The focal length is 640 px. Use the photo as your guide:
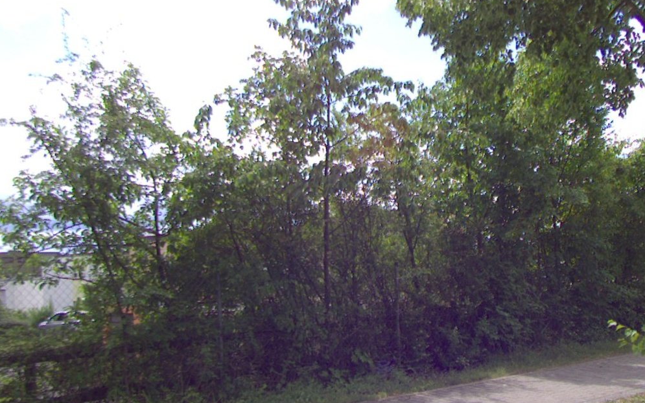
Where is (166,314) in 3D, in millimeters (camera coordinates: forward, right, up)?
(6979, -1677, -1180)

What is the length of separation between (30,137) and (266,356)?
344 centimetres

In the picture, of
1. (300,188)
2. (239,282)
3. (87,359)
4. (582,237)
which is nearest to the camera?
(87,359)

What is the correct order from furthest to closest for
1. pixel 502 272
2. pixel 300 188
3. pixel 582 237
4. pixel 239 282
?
1. pixel 582 237
2. pixel 502 272
3. pixel 239 282
4. pixel 300 188

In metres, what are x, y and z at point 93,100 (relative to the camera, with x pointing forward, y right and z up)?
(6.79, -2.31, 0.98)

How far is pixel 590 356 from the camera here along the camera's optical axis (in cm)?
955

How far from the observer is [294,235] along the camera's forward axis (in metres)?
7.77

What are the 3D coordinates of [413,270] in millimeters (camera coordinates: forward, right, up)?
(7963, 1150, -835)

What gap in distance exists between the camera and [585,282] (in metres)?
11.5

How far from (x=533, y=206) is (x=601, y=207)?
259 cm

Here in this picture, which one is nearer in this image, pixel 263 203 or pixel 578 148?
pixel 263 203

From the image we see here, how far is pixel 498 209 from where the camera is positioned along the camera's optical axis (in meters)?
10.6

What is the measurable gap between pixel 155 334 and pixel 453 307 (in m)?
4.76

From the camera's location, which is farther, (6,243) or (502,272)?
(502,272)

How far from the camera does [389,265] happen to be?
367 inches

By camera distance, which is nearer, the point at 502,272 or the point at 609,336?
the point at 502,272

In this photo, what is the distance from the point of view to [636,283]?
12552 mm

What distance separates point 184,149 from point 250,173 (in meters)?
1.60

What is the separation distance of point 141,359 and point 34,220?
1.68 metres

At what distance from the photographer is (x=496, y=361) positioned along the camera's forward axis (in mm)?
9062

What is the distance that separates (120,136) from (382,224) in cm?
359

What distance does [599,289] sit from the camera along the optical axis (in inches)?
470

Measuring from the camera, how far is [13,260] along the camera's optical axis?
6715 millimetres
